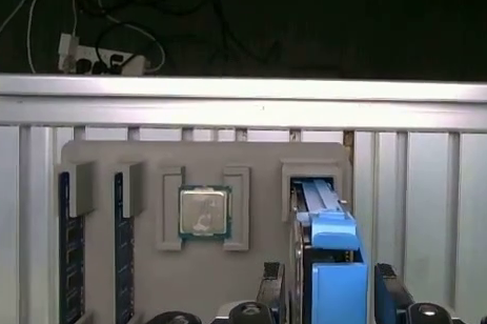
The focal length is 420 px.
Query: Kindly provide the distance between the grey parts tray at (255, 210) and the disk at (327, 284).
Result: 15.4 centimetres
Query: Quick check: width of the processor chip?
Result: 3.4 centimetres
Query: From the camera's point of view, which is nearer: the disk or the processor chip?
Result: the disk
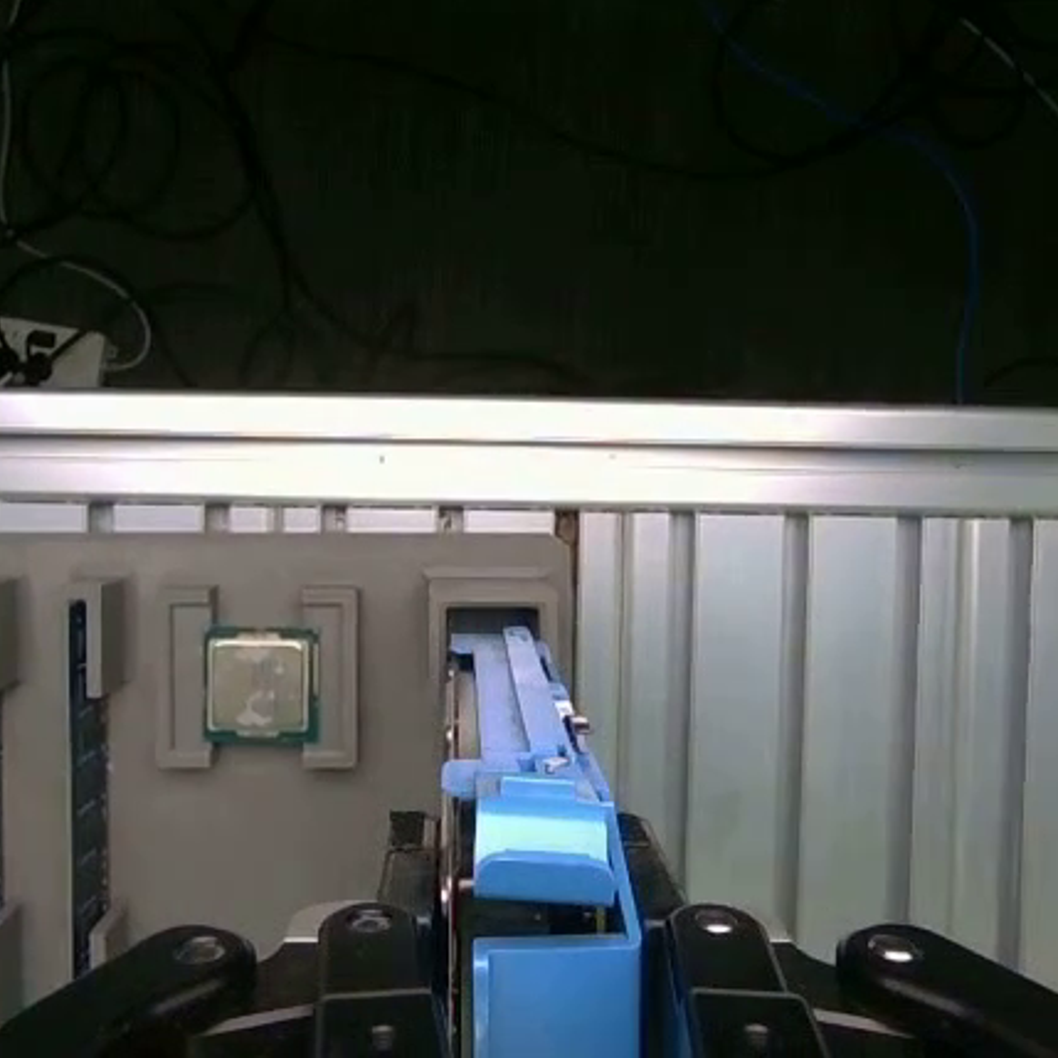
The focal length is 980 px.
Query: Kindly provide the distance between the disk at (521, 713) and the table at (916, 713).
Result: 21.6 centimetres
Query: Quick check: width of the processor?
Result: 3.6 centimetres
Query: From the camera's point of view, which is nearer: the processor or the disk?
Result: the disk
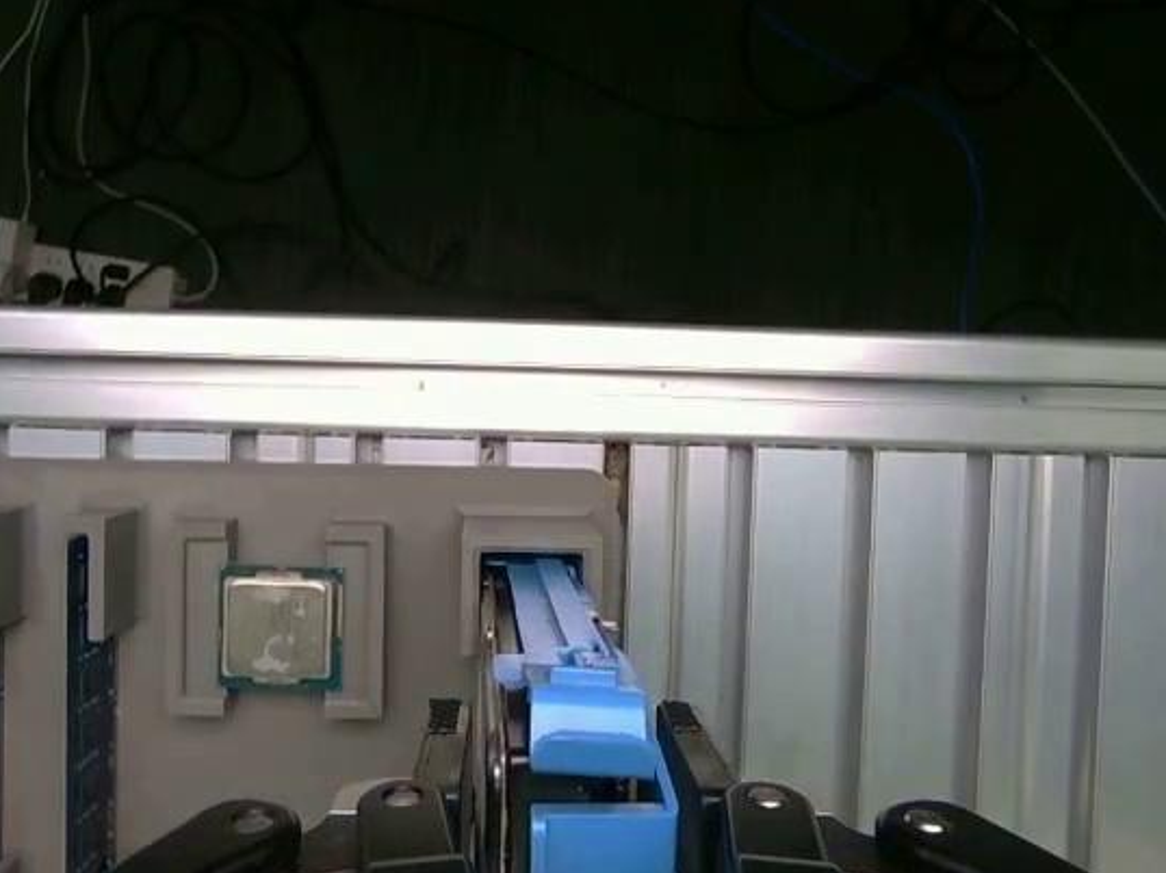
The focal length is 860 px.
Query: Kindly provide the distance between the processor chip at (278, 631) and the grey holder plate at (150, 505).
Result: 5.6 centimetres
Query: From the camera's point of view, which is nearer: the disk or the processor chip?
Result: the disk
